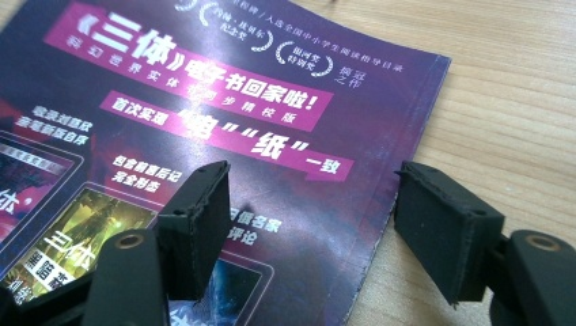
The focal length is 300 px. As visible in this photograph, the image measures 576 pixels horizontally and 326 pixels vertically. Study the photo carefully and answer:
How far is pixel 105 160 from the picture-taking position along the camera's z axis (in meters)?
0.12

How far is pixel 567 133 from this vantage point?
0.375 feet

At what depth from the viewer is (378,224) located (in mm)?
94

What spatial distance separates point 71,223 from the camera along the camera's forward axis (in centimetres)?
11.1

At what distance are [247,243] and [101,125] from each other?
0.08 m

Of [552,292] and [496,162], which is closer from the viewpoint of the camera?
[552,292]

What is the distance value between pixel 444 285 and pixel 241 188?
0.06 m

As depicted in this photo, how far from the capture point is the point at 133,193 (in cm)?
11.4

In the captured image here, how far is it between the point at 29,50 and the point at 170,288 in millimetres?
142

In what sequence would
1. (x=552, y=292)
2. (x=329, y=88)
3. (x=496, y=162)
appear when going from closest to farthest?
(x=552, y=292), (x=496, y=162), (x=329, y=88)

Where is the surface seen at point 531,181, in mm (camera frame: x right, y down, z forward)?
(89, 6, 106)

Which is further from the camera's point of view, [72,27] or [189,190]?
[72,27]

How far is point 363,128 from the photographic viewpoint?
11.7cm

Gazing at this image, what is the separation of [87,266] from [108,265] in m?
0.04

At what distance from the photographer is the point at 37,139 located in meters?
0.13

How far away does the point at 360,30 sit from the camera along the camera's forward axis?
0.17m

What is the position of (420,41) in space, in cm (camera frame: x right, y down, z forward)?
(7.0, -6.4, 15.4)

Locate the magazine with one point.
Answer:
(204, 102)
